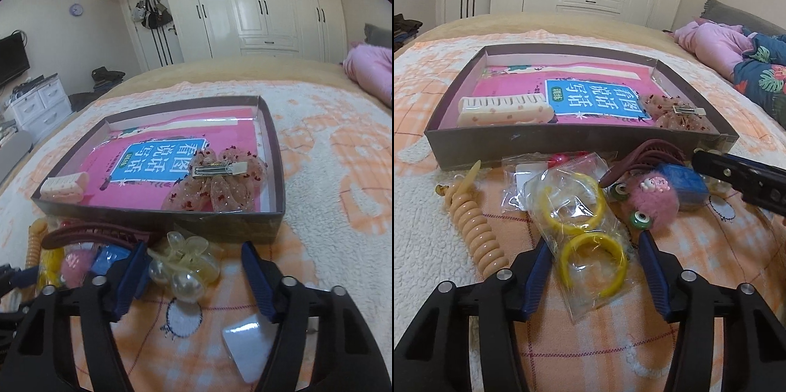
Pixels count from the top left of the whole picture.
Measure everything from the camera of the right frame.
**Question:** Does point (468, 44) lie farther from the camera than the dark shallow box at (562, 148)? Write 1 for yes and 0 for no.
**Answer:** 1

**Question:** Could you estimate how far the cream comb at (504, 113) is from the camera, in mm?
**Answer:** The camera is 131 mm from the cream comb at (504, 113).

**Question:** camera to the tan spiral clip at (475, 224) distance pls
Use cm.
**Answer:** Depth: 10.1 cm.

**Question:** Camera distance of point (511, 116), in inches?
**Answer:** 5.3 in or so.

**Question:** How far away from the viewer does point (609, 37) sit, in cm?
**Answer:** Roughly 54.1 cm.

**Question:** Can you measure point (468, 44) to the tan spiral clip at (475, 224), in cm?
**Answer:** It comes to 48.7 cm.

